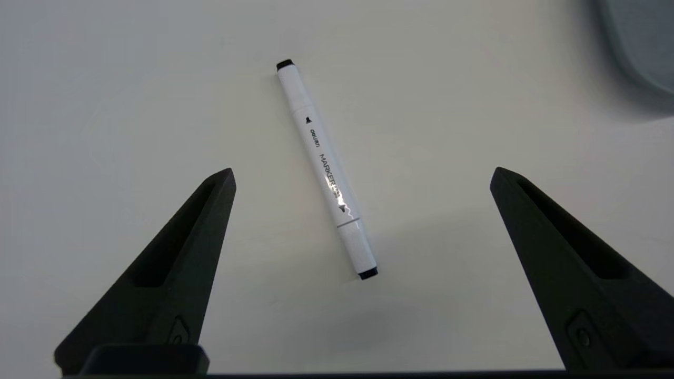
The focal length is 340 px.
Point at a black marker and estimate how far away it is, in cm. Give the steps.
Location: (327, 168)
Endpoints: (283, 61), (371, 276)
Size in the image = √((371 - 283)² + (276 - 61)²) = 232 px
Physical size ≈ 15.3 cm
Depth = focal length · physical size / size in the image = 340 · 15.3 / 232 = 22.4 cm
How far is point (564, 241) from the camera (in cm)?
8.1
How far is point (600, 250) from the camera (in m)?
0.079
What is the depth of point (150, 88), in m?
0.245
